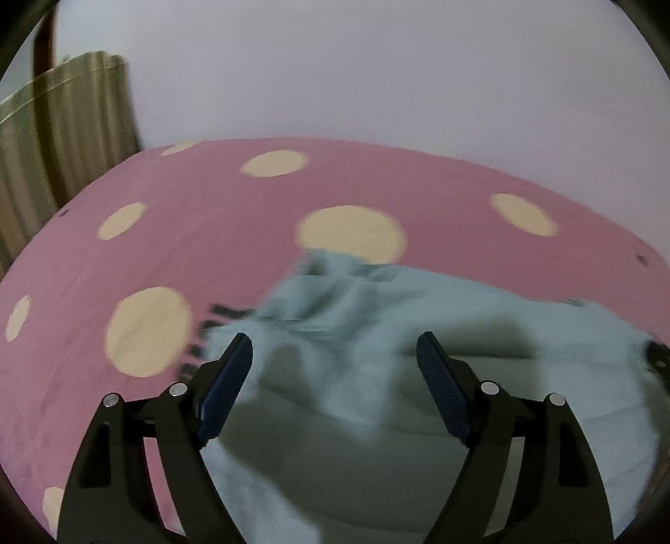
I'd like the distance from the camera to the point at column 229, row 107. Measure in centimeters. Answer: The depth is 47.5 centimeters.
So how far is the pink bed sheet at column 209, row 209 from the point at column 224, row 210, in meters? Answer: Close to 0.028 meters.
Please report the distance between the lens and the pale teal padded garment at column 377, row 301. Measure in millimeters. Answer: 188 millimeters, roughly.
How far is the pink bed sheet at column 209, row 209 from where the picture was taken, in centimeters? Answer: Estimated at 31.6 centimeters.
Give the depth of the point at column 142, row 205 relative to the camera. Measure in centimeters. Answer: The point at column 142, row 205 sits about 34.5 centimeters away.
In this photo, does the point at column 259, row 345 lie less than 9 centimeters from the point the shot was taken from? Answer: nope
